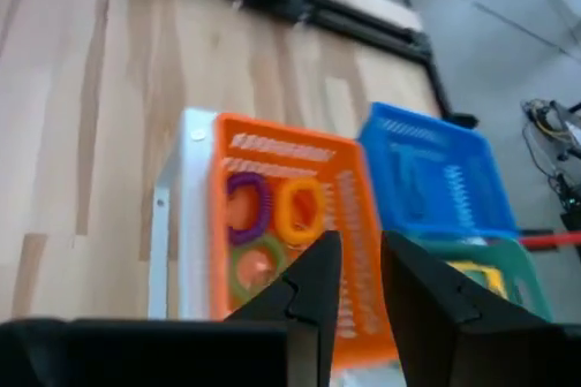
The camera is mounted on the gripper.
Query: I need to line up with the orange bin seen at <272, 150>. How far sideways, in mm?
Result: Approximately 48 mm to the left.
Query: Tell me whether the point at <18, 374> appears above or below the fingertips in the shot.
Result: The point at <18, 374> appears below the fingertips in the shot.
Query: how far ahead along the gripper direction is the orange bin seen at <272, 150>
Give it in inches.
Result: Looks like 6.3 in.
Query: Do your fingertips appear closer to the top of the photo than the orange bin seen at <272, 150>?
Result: No.
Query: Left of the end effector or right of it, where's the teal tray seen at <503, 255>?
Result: It's right for the teal tray seen at <503, 255>.
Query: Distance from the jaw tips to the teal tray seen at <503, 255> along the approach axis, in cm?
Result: About 20.3 cm along the axis.
